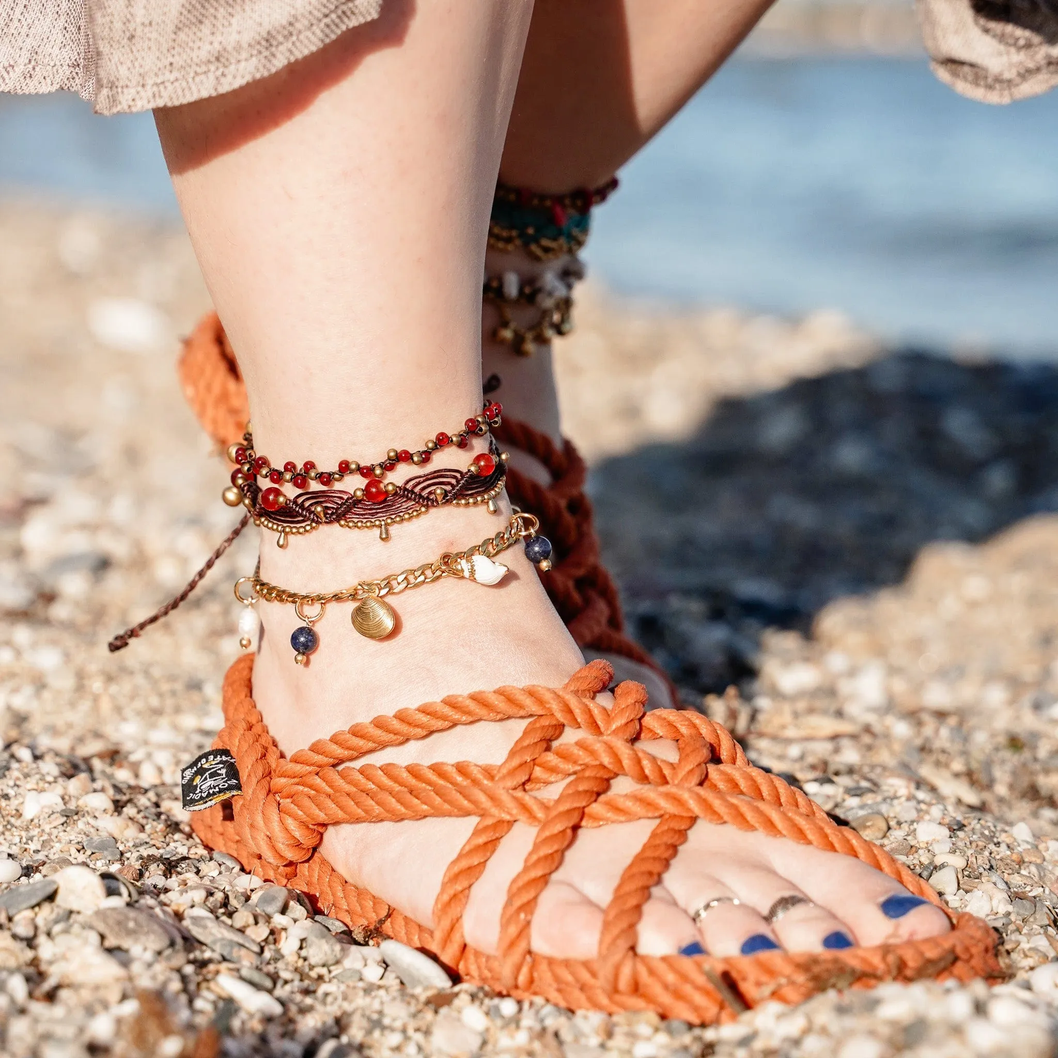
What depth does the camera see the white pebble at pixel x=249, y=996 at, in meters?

0.456 m.

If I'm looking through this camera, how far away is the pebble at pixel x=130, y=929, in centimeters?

46.4 cm.

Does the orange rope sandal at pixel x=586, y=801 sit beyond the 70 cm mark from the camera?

Nope.

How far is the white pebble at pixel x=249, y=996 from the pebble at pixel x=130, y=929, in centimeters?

3.6 cm.

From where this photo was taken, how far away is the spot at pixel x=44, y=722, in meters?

0.640 m.

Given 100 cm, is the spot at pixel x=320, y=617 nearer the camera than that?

Yep.

